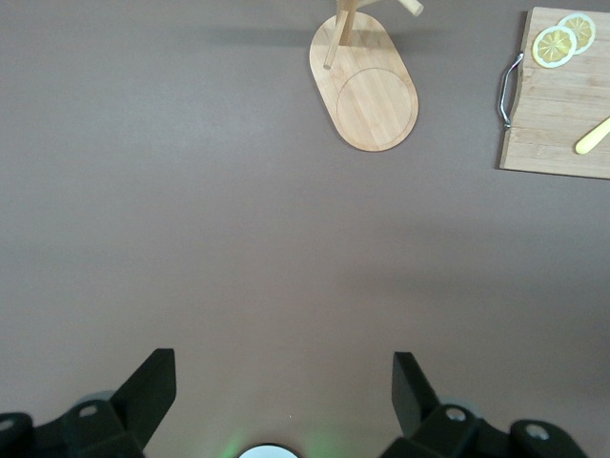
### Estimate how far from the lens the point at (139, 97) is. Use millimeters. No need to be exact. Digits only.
603

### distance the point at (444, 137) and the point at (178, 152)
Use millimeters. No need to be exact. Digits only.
439

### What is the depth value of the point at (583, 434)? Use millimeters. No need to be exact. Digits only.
681

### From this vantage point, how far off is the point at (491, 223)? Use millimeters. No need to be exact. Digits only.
619

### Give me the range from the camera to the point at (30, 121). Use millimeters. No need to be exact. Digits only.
615

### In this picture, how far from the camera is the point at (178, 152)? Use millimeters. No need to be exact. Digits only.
616

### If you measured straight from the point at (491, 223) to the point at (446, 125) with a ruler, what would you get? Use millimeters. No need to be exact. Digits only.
181

